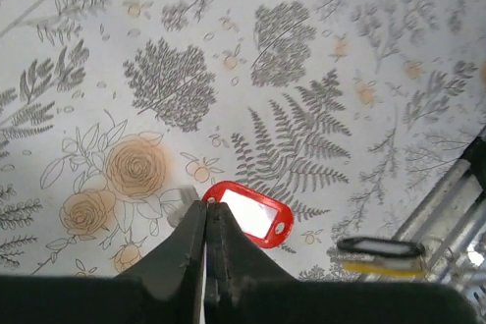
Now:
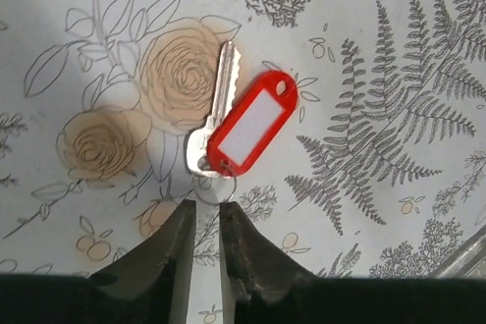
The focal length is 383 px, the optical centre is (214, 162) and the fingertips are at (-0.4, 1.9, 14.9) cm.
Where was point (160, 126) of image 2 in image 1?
[121, 198]
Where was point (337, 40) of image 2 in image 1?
[227, 134]
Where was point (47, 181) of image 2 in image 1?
[55, 237]
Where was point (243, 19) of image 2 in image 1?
[164, 130]
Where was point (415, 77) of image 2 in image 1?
[289, 149]
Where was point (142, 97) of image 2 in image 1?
[108, 182]
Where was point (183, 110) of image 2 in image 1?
[134, 187]
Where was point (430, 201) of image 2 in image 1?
[328, 233]
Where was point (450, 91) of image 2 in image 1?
[318, 155]
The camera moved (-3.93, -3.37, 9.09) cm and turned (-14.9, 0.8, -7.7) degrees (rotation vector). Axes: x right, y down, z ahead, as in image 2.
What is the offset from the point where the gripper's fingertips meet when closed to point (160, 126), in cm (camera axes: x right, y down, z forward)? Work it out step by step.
In image 1: (121, 198)
Lens distortion: small
With the camera's turn undone = (121, 198) rotated by (14.9, -0.8, 7.7) degrees = (117, 84)
Disparity in x = 117 - 160 = -43 px
Pixels from centre = 117 - 214 = -97 px
Depth = (focal length · move right - pixels from centre · move ahead) / disparity = (383 · (-3.93) - (-97) · 9.09) / (-43) = (-1505.19 - (-881.73)) / (-43) = -623.46 / (-43) = 14.5 cm
Right of the camera = (x - centre x) · depth / focal length = (160 - 214) · 14.5 / 383 = -2.0 cm
Down from the camera = (y - centre y) · depth / focal length = (126 - 162) · 14.5 / 383 = -1.4 cm
From the fingertips = (right, down, depth) - fingertips = (-2.0, -1.4, 14.5) - (-0.4, 1.9, 14.9) = (-1.6, -3.3, -0.4) cm
Between the fingers? no
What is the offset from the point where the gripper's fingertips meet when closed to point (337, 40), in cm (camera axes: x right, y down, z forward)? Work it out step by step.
In image 1: (227, 134)
Lens distortion: small
With the camera's turn undone = (227, 134) rotated by (14.9, -0.8, 7.7) degrees = (233, 32)
Disparity in x = 233 - 337 = -104 px
Pixels from centre = 233 - 214 = 19 px
Depth = (focal length · move right - pixels from centre · move ahead) / disparity = (383 · (-3.93) - 19 · 9.09) / (-104) = (-1505.19 - 172.71) / (-104) = -1677.9 / (-104) = 16.1 cm
Right of the camera = (x - centre x) · depth / focal length = (337 - 214) · 16.1 / 383 = 5.2 cm
Down from the camera = (y - centre y) · depth / focal length = (40 - 162) · 16.1 / 383 = -5.1 cm
From the fingertips = (right, down, depth) - fingertips = (5.2, -5.1, 16.1) - (-0.4, 1.9, 14.9) = (5.6, -7.0, 1.2) cm
Between the fingers? no
